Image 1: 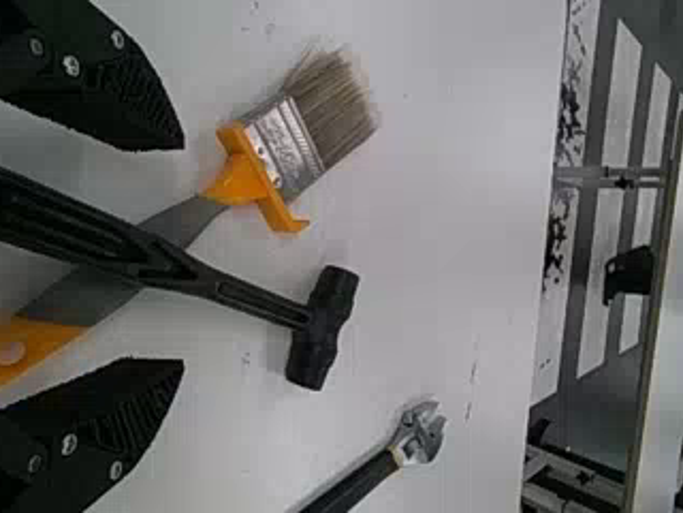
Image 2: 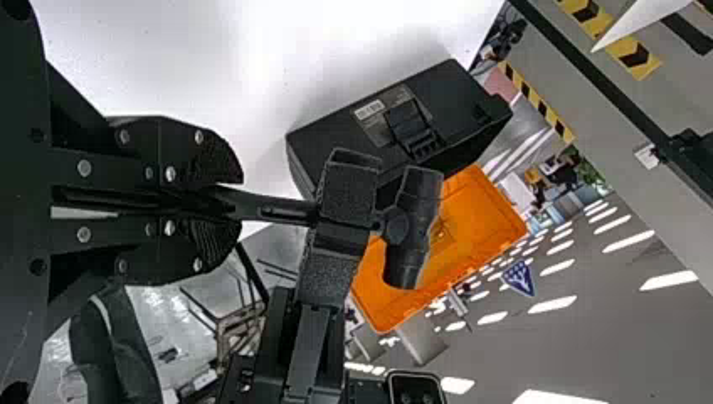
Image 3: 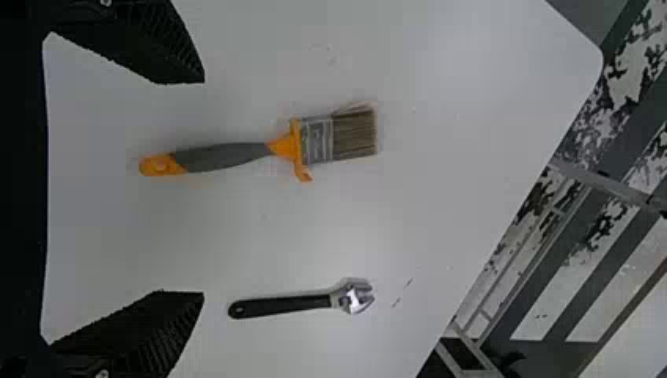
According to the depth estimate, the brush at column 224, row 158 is 12.3 in from the camera.
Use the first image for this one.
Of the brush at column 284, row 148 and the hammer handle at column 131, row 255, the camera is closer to the hammer handle.
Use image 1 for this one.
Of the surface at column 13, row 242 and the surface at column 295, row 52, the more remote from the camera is the surface at column 295, row 52.
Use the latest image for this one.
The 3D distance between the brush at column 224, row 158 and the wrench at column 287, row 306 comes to 8.3 in.
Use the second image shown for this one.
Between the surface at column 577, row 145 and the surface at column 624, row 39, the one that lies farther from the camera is the surface at column 577, row 145.
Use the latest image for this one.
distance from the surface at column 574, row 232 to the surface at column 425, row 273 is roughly 79.1 in
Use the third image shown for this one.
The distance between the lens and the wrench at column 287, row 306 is 16.6 in.
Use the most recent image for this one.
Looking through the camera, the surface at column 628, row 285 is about 104.7 in away.
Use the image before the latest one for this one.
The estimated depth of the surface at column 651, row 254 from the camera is 211.0 in.
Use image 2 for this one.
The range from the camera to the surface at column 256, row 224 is 30.5 in.
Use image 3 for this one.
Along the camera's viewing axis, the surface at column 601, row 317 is 107.8 in out.
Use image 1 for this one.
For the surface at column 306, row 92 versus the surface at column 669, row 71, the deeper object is the surface at column 669, row 71.
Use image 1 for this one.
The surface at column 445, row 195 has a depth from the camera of 14.3 in.
